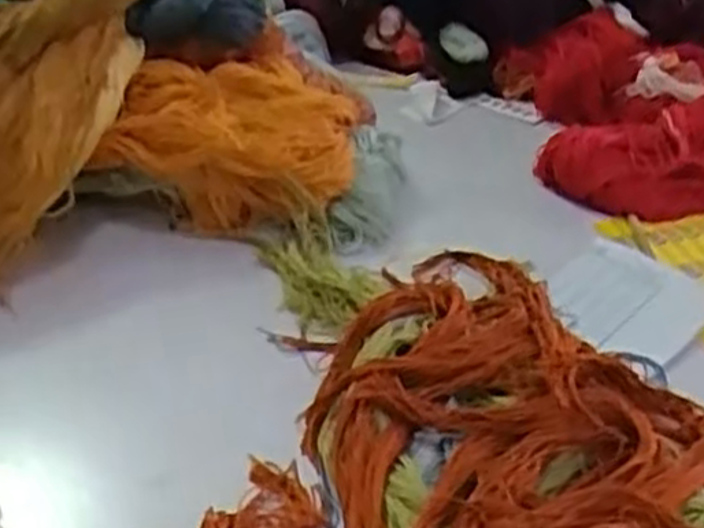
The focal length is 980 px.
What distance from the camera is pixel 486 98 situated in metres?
0.986

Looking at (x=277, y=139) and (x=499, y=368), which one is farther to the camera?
(x=277, y=139)

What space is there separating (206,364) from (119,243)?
176mm

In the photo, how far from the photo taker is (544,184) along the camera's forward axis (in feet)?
2.778

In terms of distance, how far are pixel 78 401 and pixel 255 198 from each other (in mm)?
209

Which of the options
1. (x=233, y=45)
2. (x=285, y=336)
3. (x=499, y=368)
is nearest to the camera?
(x=499, y=368)

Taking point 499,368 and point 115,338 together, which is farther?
point 115,338

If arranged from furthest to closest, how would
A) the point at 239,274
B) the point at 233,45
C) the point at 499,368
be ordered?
the point at 233,45, the point at 239,274, the point at 499,368

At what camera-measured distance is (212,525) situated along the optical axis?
0.517 meters

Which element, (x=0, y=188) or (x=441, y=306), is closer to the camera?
(x=441, y=306)

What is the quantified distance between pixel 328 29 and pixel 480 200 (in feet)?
1.173

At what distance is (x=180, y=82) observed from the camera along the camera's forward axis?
0.805m

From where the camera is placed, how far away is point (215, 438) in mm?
699

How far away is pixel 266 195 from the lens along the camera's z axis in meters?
0.779

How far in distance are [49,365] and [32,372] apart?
0.015 metres

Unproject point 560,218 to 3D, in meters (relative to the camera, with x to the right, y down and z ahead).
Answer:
(0.178, -0.038, 0.837)

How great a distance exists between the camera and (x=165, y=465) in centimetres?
71.2

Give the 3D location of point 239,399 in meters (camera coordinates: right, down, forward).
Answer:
(-0.078, 0.094, 0.681)

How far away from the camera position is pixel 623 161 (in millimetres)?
798

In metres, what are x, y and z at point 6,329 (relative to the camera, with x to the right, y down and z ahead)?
(-0.244, 0.047, 0.698)

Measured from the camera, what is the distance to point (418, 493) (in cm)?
52.6

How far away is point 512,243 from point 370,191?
0.134 metres

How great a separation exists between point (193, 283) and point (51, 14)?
257 millimetres
